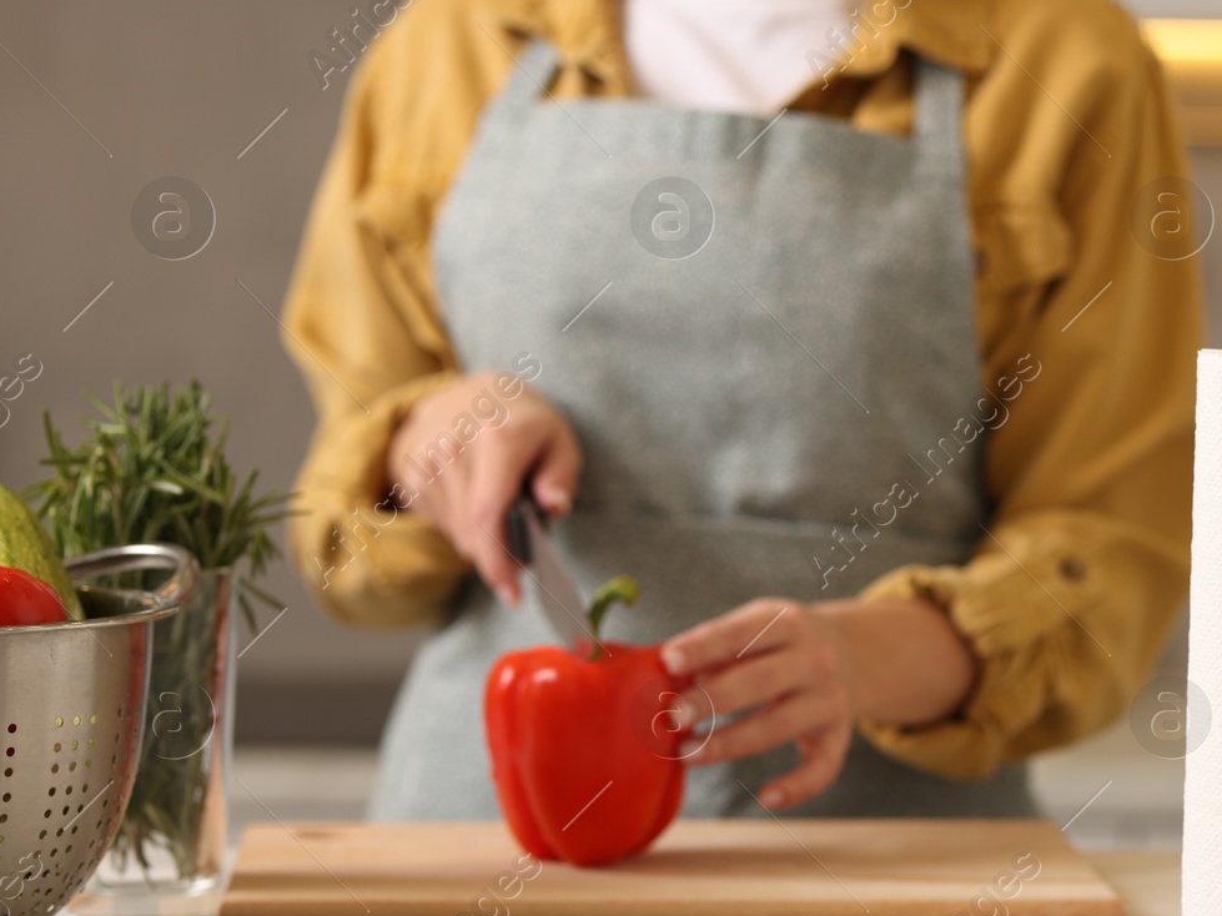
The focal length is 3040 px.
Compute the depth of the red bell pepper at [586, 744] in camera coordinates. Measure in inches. 52.1
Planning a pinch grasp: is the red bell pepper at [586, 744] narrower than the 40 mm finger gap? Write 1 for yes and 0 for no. 0
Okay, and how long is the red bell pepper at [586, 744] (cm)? 12.1
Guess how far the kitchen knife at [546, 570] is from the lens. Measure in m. 1.441
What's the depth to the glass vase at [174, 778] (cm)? 120.1
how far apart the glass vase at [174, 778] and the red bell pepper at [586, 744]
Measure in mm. 192
